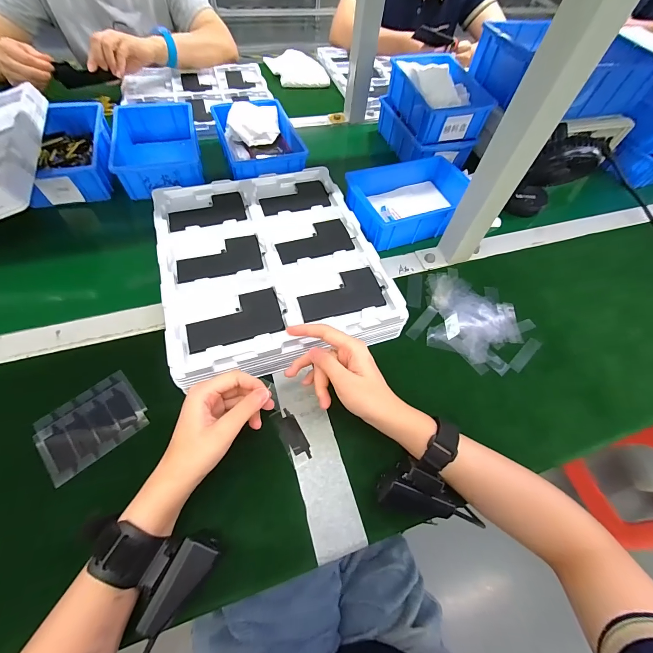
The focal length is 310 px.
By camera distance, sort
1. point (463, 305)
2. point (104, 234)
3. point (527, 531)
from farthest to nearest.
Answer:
1. point (104, 234)
2. point (463, 305)
3. point (527, 531)

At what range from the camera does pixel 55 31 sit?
2.482 feet

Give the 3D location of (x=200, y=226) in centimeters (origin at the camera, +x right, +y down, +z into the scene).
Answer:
(-17.7, -14.1, 43.6)

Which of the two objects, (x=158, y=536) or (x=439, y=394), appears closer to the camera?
(x=158, y=536)

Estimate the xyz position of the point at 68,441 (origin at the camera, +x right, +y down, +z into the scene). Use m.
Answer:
(-0.267, 0.120, 0.322)

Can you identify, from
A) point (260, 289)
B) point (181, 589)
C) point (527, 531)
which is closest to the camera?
point (181, 589)

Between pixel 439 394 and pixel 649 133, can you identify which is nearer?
pixel 439 394

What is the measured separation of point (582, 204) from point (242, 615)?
1003mm

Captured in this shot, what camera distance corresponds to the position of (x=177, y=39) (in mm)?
674

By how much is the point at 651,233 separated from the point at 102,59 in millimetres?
1072

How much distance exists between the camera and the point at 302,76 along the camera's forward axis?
77.7 centimetres

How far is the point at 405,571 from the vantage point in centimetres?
43.8

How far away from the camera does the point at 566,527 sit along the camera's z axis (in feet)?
0.89

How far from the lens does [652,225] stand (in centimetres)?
56.0

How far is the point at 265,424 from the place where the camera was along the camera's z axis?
0.34 meters

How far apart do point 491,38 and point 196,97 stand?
60.0 centimetres

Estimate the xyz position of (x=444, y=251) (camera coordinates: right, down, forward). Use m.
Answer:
(0.186, -0.118, 0.488)

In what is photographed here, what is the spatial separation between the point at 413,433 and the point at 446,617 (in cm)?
96.6

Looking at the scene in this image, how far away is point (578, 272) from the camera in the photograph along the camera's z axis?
20.63 inches

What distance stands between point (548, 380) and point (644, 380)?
0.17 metres

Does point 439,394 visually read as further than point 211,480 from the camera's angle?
Yes

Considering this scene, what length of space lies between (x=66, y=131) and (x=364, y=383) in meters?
0.71

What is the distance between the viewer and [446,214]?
0.49 m
